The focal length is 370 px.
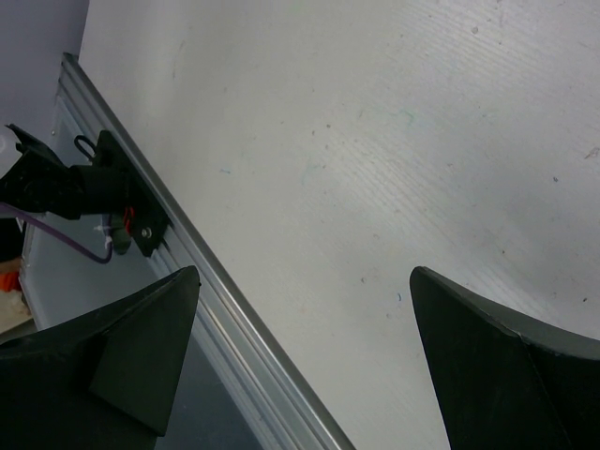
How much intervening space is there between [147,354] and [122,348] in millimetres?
16

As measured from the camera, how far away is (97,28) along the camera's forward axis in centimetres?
52.8

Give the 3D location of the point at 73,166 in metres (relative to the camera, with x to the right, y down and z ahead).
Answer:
(-0.283, -0.078, 0.441)

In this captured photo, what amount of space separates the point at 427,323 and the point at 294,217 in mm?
200

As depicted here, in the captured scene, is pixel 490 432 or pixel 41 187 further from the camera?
pixel 41 187

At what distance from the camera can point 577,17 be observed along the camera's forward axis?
0.187 metres

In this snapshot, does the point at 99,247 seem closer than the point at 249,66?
No

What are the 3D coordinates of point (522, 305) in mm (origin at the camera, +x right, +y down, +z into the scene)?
(126, 43, 213)

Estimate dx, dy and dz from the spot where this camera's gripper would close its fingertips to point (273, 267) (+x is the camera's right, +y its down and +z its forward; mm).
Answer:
(-30, 16, 191)

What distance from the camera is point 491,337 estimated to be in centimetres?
8.5

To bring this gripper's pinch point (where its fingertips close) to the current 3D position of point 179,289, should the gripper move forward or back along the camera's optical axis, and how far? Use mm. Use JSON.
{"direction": "back", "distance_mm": 22}

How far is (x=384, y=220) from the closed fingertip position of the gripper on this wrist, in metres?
0.131

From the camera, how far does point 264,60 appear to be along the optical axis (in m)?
0.326

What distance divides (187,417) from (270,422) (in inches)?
6.05

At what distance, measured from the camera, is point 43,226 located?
1.450ft

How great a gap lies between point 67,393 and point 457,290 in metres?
0.103

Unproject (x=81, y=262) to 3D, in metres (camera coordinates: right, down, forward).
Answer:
(-0.394, 0.054, 0.636)

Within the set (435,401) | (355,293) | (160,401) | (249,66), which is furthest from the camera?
(249,66)

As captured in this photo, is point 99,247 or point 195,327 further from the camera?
point 99,247

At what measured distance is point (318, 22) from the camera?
287mm

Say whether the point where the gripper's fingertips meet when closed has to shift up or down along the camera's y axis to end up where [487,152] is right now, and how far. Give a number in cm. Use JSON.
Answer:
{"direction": "up", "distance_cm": 6.5}

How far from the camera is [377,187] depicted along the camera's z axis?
26.7 cm

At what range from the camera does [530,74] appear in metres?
0.201

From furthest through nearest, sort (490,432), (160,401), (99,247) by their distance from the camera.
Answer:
(99,247), (160,401), (490,432)

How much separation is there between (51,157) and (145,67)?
15.8 cm

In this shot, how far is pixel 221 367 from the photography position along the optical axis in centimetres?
40.0

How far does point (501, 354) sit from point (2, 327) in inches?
112.91
